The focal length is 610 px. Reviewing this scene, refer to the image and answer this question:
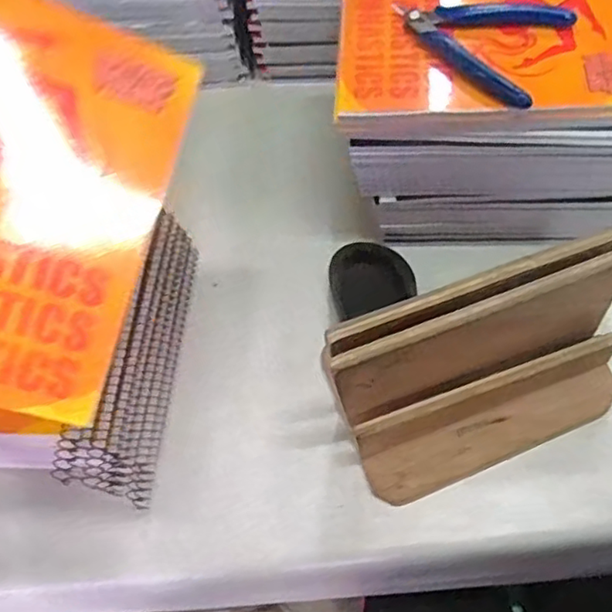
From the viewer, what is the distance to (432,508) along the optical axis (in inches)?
16.16

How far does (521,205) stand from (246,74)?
0.977 ft

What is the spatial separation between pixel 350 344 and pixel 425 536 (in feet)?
0.507

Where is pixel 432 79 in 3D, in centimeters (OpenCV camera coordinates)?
(8.7, -14.7, 42.2)

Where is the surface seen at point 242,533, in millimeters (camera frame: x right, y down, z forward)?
(-44, 162, 421)

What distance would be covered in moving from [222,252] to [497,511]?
30.9 centimetres

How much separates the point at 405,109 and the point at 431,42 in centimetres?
5.5

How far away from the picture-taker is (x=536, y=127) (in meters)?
0.414

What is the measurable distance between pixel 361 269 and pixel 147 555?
0.264 metres

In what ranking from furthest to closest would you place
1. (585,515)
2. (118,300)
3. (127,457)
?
1. (127,457)
2. (585,515)
3. (118,300)

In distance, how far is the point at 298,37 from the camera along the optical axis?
58.6 centimetres

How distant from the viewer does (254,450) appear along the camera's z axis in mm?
456

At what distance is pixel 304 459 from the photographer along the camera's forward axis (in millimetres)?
446

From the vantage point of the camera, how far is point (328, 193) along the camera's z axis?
54.9cm

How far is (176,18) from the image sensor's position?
1.887ft

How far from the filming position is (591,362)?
416 millimetres

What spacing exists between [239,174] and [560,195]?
0.895 ft

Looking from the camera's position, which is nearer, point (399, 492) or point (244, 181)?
point (399, 492)

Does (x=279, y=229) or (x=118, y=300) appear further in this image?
(x=279, y=229)

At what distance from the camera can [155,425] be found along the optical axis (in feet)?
1.509

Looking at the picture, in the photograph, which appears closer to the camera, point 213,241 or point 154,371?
point 154,371

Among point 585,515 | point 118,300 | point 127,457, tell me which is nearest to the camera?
point 118,300

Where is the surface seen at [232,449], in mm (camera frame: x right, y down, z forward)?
(-53, 110, 457)
